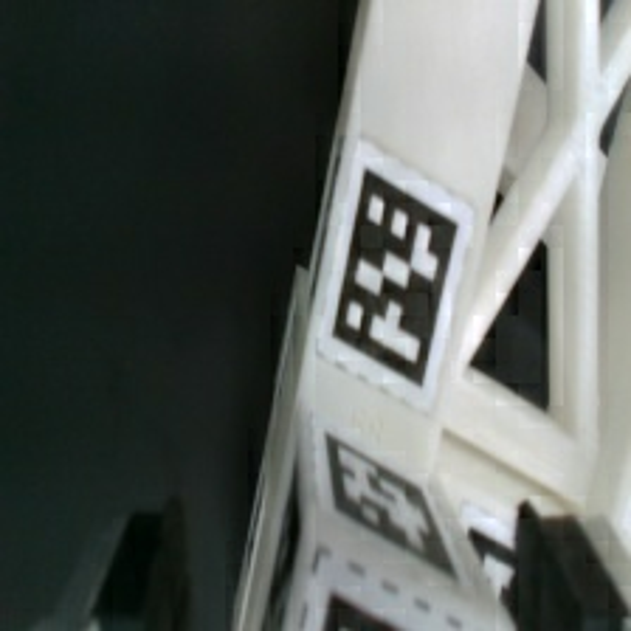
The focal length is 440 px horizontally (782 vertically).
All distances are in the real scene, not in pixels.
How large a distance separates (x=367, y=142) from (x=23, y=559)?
0.618 feet

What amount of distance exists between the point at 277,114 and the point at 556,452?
0.12 meters

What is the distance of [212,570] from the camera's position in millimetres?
197

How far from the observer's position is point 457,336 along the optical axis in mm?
94

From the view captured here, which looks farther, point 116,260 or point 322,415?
point 116,260

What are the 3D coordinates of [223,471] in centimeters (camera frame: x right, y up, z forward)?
(-4.1, -3.9, 19.2)

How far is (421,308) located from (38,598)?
0.19 meters

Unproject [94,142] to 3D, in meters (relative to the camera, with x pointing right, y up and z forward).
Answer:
(-0.088, 0.037, 0.174)

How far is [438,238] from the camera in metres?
0.09

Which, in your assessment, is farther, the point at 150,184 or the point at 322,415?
the point at 150,184

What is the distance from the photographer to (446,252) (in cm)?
9.2

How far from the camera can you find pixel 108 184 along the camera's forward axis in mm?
176

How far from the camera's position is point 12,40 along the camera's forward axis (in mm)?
169

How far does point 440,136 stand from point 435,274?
0.052ft

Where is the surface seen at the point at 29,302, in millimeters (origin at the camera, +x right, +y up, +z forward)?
(-117, 2, 180)

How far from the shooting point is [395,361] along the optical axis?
0.307 feet

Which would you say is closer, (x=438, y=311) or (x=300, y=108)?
(x=438, y=311)

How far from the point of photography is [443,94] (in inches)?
3.54

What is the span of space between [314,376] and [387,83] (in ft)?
0.12

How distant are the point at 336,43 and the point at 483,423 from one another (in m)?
0.11

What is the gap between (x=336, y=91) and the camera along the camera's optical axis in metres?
0.18
